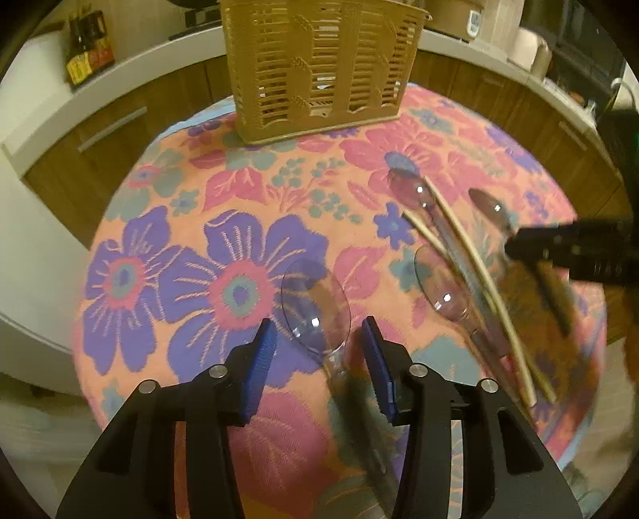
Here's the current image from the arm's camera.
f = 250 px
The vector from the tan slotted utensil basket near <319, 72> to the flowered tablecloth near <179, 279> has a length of 0.194 m.
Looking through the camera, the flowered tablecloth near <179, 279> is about 0.138 m away.
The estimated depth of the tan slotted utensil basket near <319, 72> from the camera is 0.160 m.
